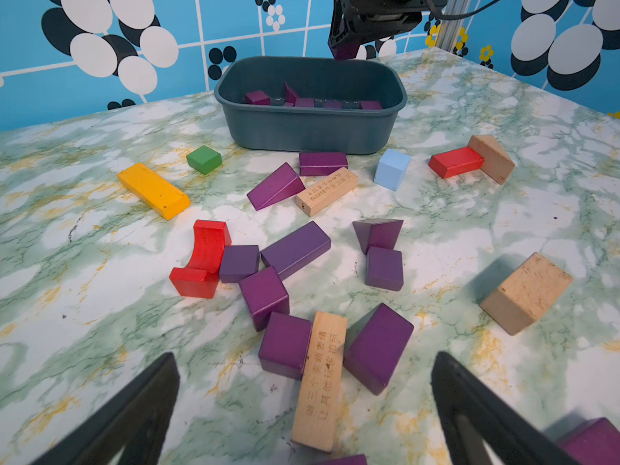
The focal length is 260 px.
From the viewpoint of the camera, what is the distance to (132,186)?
0.278 metres

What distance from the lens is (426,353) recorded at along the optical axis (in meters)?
0.205

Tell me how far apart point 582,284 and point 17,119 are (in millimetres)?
722

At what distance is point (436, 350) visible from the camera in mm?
207

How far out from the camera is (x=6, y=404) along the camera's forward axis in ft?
0.554

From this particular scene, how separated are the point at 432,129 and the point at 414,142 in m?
0.053

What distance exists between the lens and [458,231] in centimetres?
27.9

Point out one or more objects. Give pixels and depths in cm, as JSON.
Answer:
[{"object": "table", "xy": [36, 322], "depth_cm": 20.0}, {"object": "tan bar", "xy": [321, 382], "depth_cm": 17.6}]

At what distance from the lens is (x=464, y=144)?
383mm

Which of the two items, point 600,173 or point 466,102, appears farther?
point 466,102

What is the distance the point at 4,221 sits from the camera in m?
0.258

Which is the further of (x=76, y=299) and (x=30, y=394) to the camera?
(x=76, y=299)

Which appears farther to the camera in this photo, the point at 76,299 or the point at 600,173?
the point at 600,173

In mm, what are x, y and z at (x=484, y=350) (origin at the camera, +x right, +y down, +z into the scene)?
(131, 83, 208)

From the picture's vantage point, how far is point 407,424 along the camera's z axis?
0.581 feet

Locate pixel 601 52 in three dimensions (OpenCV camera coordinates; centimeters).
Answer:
(53.4, -30.9, 48.1)

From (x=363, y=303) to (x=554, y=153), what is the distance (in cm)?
37.1

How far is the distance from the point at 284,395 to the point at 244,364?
3.4cm
